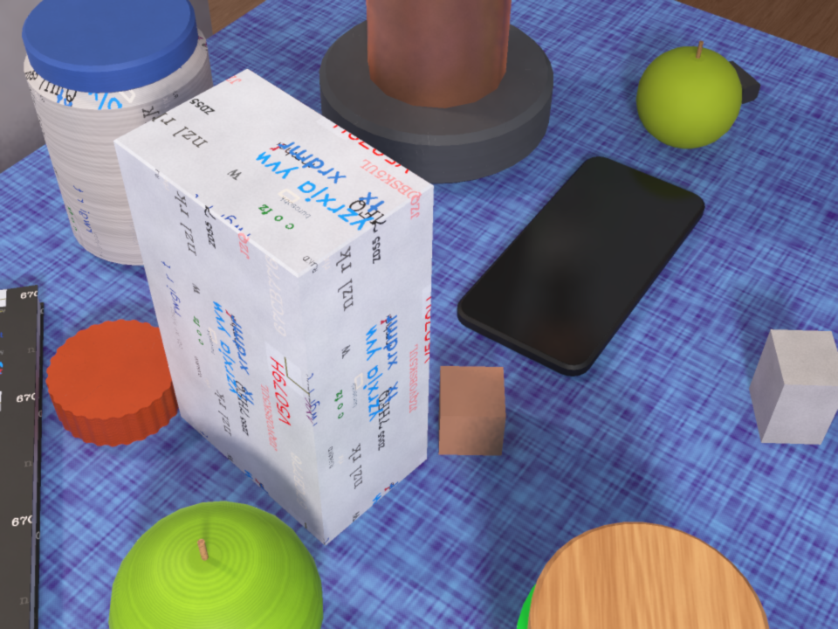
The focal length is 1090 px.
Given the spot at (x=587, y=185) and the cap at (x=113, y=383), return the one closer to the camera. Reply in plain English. The cap at (x=113, y=383) is the nearer one.
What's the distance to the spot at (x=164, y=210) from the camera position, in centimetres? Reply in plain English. 39.6 cm, roughly.
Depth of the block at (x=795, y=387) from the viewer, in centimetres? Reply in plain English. About 47.8 cm from the camera.
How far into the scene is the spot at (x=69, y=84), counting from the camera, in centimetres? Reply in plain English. Maybe 49.8 cm.
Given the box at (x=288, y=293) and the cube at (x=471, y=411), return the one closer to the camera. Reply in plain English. Pretty sure it's the box.
